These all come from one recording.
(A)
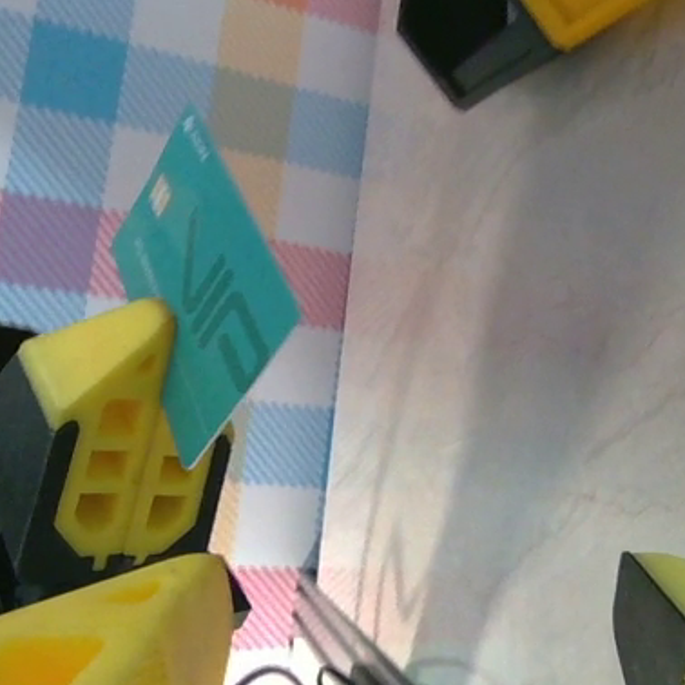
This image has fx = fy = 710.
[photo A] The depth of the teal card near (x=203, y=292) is seventeen centimetres.
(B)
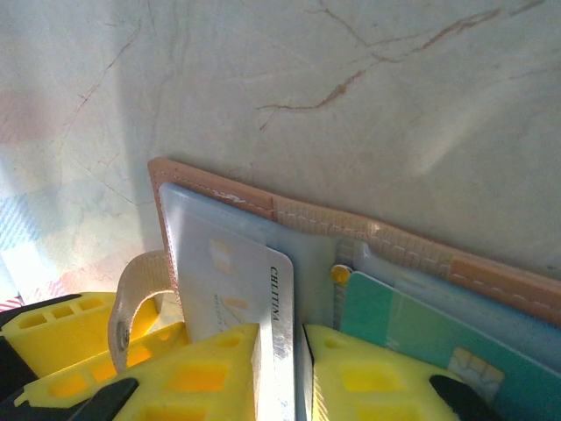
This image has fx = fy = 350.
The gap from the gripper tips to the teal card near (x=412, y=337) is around four centimetres.
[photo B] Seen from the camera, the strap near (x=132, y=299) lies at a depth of fourteen centimetres.
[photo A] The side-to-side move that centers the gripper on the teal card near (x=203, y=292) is five centimetres left.
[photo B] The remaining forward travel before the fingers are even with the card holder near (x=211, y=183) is three centimetres.
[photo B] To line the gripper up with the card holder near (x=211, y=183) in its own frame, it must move three centimetres up.
